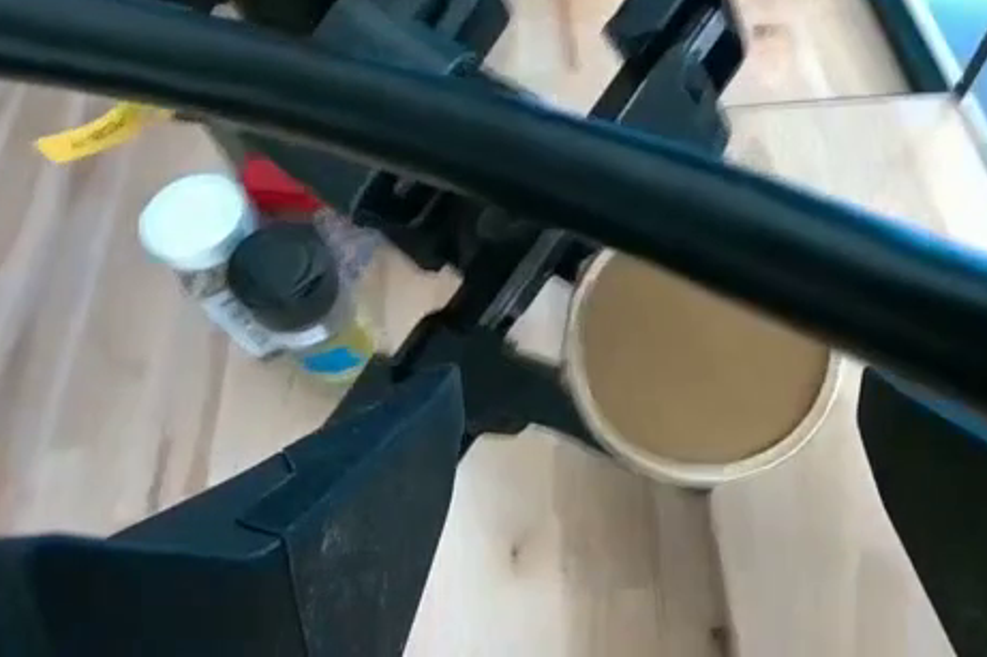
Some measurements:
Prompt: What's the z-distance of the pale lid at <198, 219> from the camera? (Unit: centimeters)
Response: 30.2

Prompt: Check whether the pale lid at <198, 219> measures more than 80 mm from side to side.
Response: no

